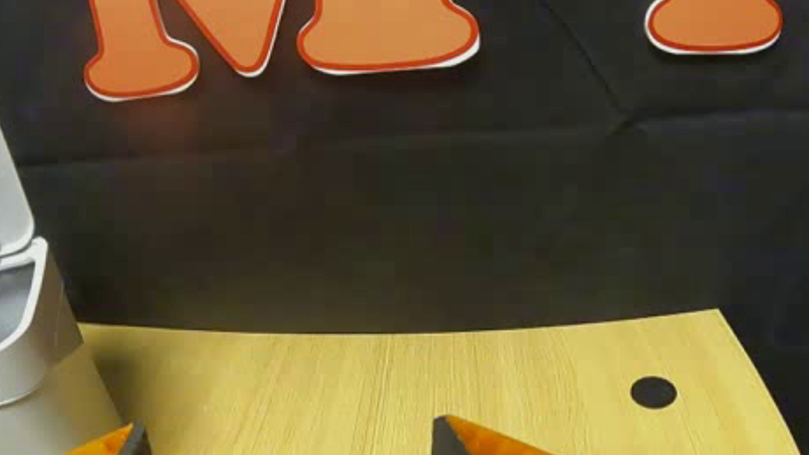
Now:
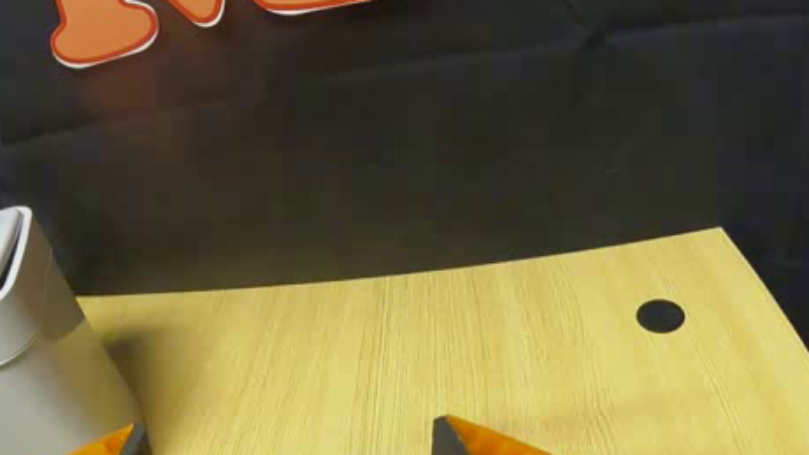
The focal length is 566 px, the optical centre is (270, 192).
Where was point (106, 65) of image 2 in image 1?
[138, 102]
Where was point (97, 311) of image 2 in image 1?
[96, 339]
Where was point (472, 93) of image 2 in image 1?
[502, 166]
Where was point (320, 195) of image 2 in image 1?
[336, 251]
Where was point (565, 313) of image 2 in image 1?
[562, 383]
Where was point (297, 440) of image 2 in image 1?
out of view
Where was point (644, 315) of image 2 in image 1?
[638, 390]
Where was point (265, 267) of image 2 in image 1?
[270, 315]
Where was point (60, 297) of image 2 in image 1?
[69, 335]
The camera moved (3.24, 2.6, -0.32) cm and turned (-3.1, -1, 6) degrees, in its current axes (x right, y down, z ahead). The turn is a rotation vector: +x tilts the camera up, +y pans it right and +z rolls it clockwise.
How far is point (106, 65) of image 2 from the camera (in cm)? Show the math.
Same point in image 1: (138, 102)
Lens distortion: too large to triangulate
Estimated depth ≈ 52.3 cm
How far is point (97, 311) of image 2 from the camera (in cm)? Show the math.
Same point in image 1: (96, 339)
Lens distortion: too large to triangulate
Estimated depth ≈ 75.6 cm
